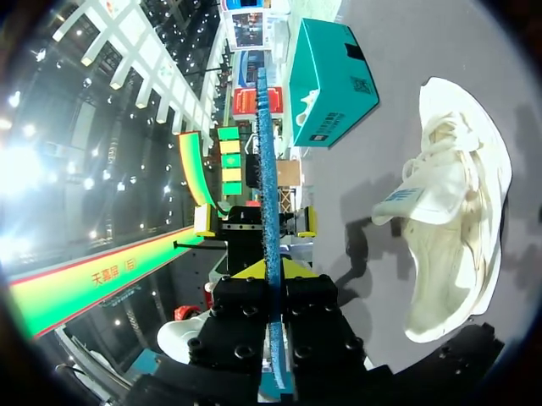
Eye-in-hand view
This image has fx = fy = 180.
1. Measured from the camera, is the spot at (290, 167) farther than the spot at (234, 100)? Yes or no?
no
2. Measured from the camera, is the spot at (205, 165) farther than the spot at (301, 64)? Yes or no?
yes
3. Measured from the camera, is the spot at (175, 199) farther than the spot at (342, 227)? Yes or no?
yes
